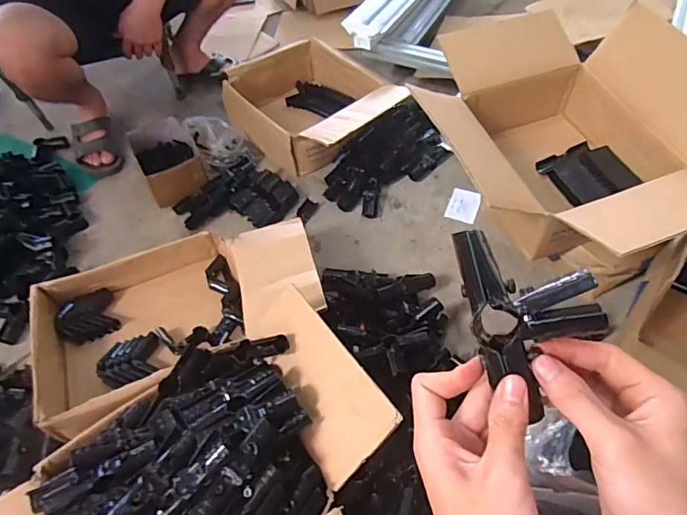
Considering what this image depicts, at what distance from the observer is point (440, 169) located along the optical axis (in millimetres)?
1164

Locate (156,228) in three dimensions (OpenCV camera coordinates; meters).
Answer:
(-0.421, -0.066, 1.115)

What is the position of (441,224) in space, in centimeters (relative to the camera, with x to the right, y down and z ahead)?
(21.6, -7.4, 106.4)

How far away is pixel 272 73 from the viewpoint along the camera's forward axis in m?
1.301

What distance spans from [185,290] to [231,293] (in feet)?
0.305

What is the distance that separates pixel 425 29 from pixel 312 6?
0.452 m

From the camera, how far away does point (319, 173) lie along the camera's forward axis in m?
1.184

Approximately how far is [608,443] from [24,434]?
0.870 meters

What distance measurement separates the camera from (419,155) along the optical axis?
1.163 metres

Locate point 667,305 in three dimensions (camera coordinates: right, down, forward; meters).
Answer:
(0.570, 0.084, 0.844)

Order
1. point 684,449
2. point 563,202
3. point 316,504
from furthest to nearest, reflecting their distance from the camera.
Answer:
point 563,202 → point 316,504 → point 684,449

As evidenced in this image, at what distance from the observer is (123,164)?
4.241 feet

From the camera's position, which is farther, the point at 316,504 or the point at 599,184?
the point at 599,184

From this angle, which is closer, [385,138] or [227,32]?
[385,138]

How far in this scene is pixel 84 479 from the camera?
60.9cm

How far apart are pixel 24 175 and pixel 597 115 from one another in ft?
4.197

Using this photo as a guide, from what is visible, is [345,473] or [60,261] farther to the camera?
[60,261]

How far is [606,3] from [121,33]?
1.278 meters

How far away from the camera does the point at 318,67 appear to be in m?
1.356

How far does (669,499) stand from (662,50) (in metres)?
0.806

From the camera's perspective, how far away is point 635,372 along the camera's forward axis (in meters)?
0.298

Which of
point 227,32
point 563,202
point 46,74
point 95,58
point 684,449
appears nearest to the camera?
point 684,449

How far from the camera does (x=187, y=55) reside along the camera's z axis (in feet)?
4.473
